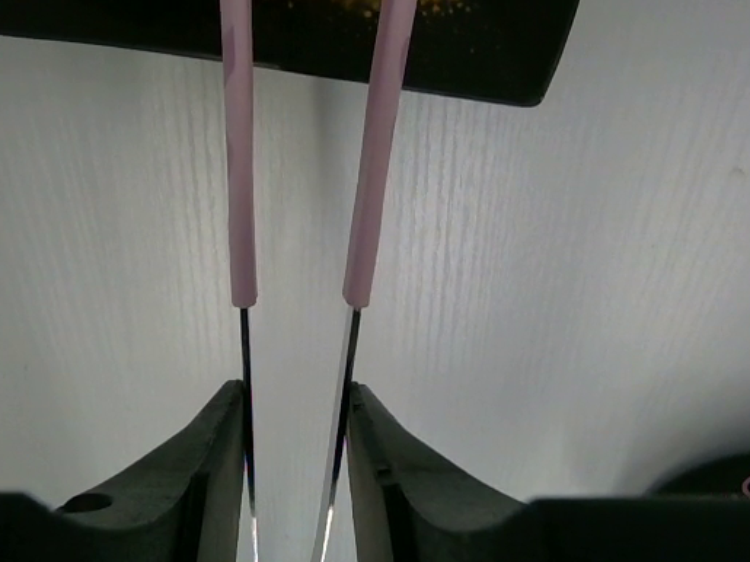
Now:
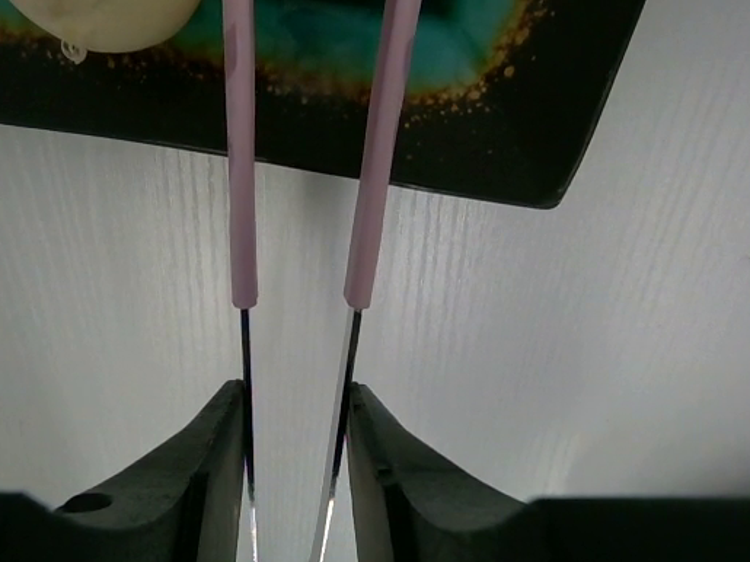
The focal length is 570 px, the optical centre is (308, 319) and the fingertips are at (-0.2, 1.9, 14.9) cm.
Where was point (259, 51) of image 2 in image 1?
out of view
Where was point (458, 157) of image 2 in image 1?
[441, 58]
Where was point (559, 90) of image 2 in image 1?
out of view
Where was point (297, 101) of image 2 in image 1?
[284, 5]
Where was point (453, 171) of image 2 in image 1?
[438, 71]
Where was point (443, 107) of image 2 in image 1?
[425, 7]
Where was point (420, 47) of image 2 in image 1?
out of view
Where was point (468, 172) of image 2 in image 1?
[453, 72]
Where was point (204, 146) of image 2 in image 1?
[198, 51]
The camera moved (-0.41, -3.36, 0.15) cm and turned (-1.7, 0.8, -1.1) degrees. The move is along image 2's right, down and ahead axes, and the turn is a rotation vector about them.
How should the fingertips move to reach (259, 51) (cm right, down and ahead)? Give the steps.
In image 1: out of view, so can't triangulate
Estimated depth ≈ 15.0 cm
Right of the camera = (x − centre x) × depth / focal length = (259 − 308) × 15.0 / 570 = -1.3 cm
Down from the camera = (y − centre y) × depth / focal length = (51 − 319) × 15.0 / 570 = -7.1 cm
Offset = (right, down, depth) − fingertips = (-1.3, -7.1, 15.0) − (-0.2, 1.9, 14.9) = (-1.1, -9.0, 0.1) cm
Between the fingers? no
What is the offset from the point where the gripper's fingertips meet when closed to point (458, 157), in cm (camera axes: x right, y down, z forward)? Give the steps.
In image 1: (441, 58)
Lens distortion: small
Corrected for the turn = (441, 58) rotated by (1.7, -0.8, 1.1) degrees = (440, 41)
Disparity in y = 41 − 157 = -116 px
Pixels from centre = 41 − 319 = -278 px
Depth = (focal length × move down − pixels from centre × move ahead) / disparity = (570 × (-3.36) − (-278) × 0.15) / (-116) = (-1915.2 − (-41.7)) / (-116) = -1873.5 / (-116) = 16.2 cm
Right of the camera = (x − centre x) × depth / focal length = (458 − 308) × 16.2 / 570 = 4.3 cm
Down from the camera = (y − centre y) × depth / focal length = (157 − 319) × 16.2 / 570 = -4.6 cm
Offset = (right, down, depth) − fingertips = (4.3, -4.6, 16.2) − (-0.2, 1.9, 14.9) = (4.5, -6.5, 1.3) cm
Between the fingers? no
